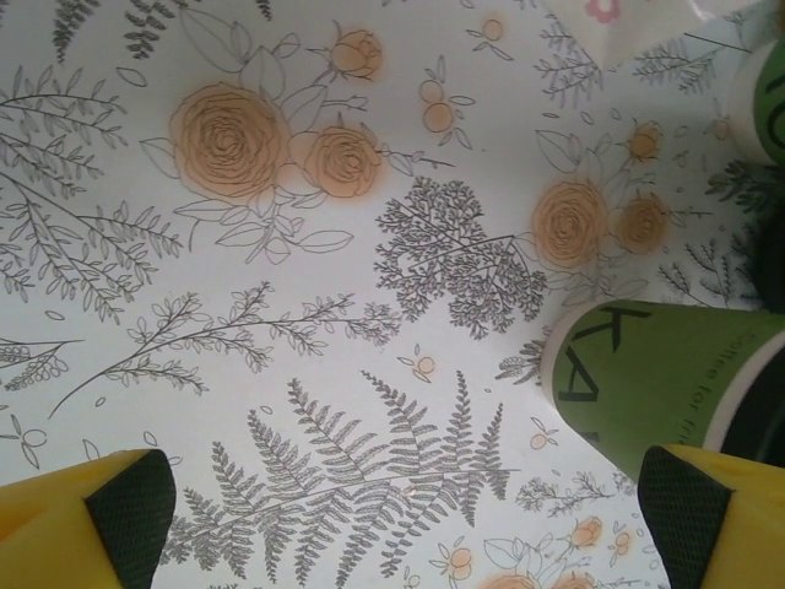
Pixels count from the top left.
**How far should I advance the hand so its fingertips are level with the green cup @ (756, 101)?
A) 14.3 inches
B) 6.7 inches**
B

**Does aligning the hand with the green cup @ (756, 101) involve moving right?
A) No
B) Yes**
B

